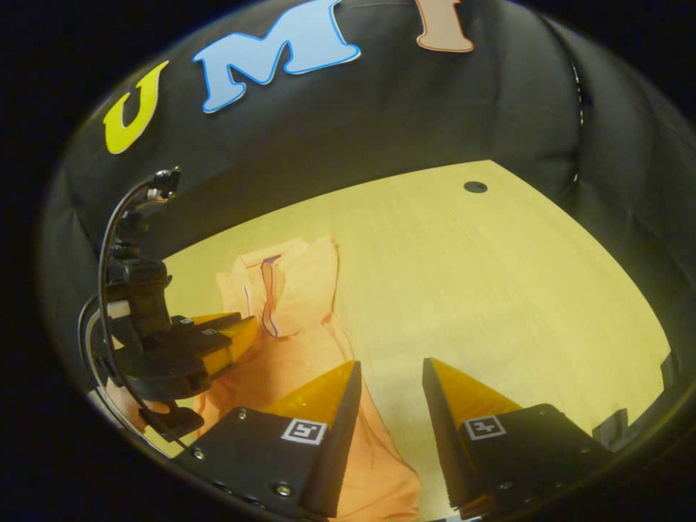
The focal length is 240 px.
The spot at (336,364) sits 249 mm from the camera.
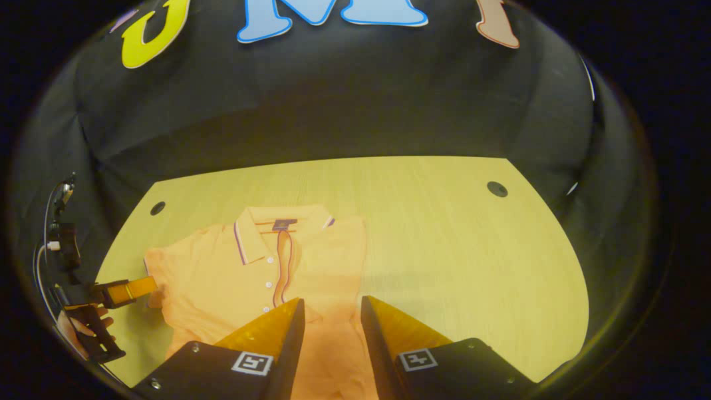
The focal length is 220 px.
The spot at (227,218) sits 386 mm from the camera.
